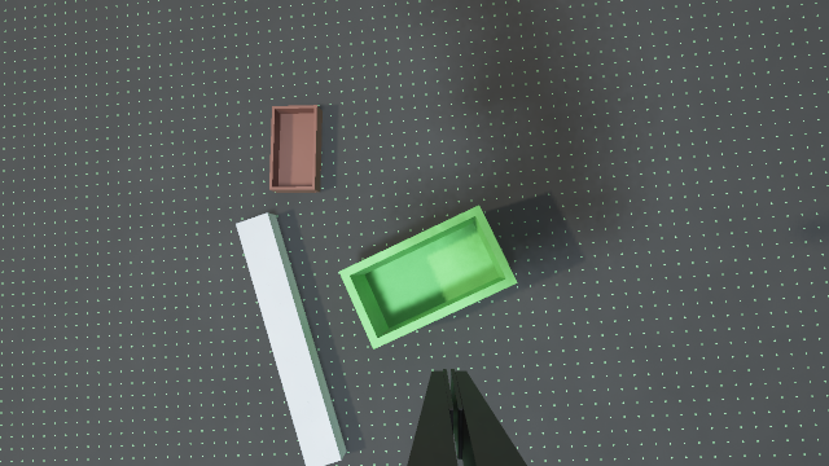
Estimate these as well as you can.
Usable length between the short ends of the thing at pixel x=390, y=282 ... 3.6 inches
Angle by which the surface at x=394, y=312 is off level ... 0°
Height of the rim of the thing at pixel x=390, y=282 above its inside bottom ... 1.9 inches
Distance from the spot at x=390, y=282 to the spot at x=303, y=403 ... 4.3 inches
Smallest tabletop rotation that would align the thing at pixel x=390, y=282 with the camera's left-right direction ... 25°
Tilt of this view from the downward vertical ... 7°
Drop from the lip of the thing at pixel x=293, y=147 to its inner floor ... 0.5 inches
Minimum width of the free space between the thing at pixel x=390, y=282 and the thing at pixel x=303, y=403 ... 2.0 inches
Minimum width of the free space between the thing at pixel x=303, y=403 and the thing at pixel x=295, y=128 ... 0.7 inches
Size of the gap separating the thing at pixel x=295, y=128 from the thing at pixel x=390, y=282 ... 2.7 inches
